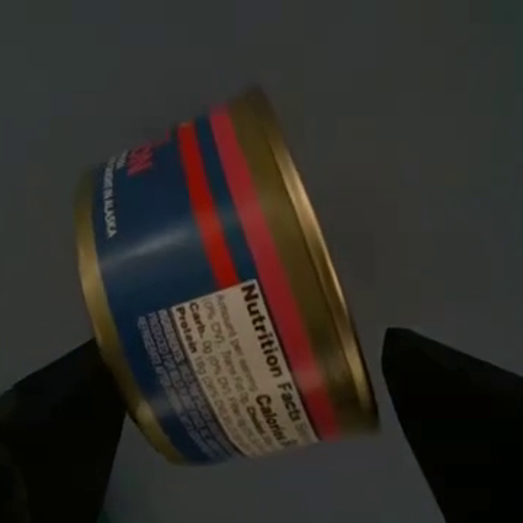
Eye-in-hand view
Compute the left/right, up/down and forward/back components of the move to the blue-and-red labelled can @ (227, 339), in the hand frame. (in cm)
0.8 cm left, then 1.7 cm up, then 2.6 cm back
